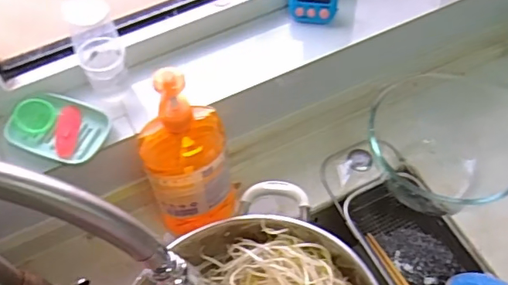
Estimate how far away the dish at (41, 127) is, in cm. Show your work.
Edges: (10, 112), (104, 143)
Real span ≈ 12.3 cm
Span in pixels = √((104 − 10)² + (143 − 112)²) = 99 px
Focal length ≈ 510 px
Distance = focal length × real span / span in pixels = 510 × 12.3 / 99 = 63.4 cm
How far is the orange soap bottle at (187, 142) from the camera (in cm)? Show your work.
Edges: (159, 69), (210, 223)
Real span ≈ 19.6 cm
Span in pixels = √((210 − 159)² + (223 − 69)²) = 162 px
Distance = focal length × real span / span in pixels = 510 × 19.6 / 162 = 61.7 cm
